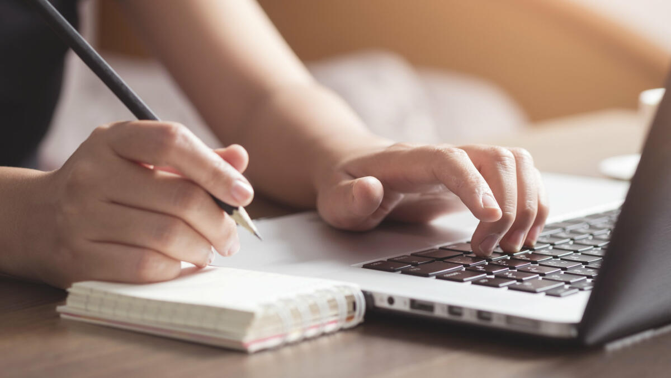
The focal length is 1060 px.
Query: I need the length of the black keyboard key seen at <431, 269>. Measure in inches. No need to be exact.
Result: 1 inch
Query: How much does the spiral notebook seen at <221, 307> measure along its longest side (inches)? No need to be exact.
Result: 5 inches
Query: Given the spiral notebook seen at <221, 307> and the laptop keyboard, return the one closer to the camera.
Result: The spiral notebook
